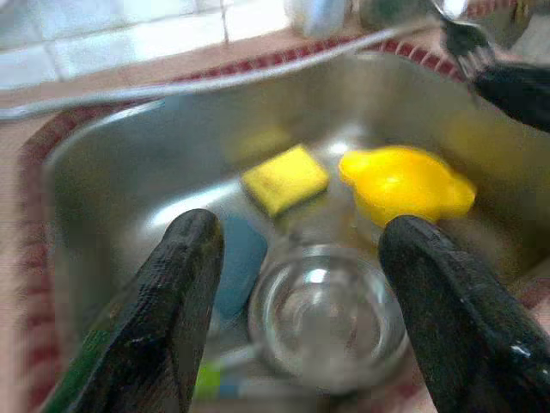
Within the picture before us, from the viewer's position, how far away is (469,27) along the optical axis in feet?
0.72

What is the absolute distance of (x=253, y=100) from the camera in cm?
38.1

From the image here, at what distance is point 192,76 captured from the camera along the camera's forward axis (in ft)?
1.16

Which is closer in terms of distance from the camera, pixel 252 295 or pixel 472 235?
pixel 252 295

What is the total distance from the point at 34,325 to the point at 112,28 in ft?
1.00

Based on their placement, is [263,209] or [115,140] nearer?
[115,140]

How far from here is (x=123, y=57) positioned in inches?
14.56

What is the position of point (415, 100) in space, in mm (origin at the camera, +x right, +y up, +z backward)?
(156, 121, -398)

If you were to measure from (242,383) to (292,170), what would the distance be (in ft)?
0.81

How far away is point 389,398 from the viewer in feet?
0.45

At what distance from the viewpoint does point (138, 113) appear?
329 mm

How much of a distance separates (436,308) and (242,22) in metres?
0.42

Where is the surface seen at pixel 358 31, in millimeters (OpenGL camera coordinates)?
(96, 212, -421)

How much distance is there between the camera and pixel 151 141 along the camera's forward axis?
1.151 feet

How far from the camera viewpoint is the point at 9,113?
29.3cm

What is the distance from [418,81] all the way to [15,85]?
41.8 cm

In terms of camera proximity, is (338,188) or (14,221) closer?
(14,221)
